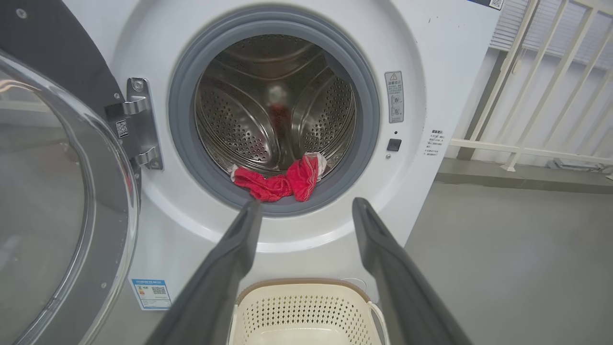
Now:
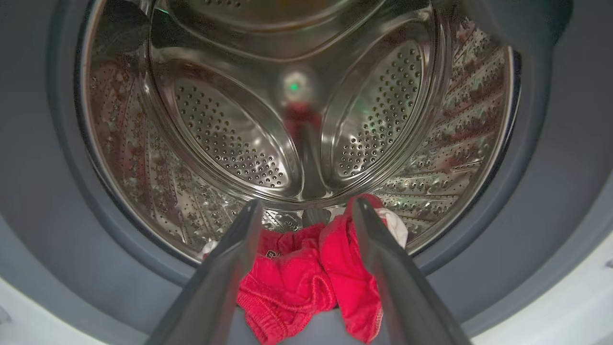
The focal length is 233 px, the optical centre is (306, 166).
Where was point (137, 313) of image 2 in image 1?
[215, 174]
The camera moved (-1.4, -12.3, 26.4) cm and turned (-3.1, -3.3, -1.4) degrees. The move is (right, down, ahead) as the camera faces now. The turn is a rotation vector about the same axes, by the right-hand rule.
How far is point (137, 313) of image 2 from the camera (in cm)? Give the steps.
Match in image 1: (215, 174)
Lens distortion: too large to triangulate
Depth by eye ≈ 16.7 cm
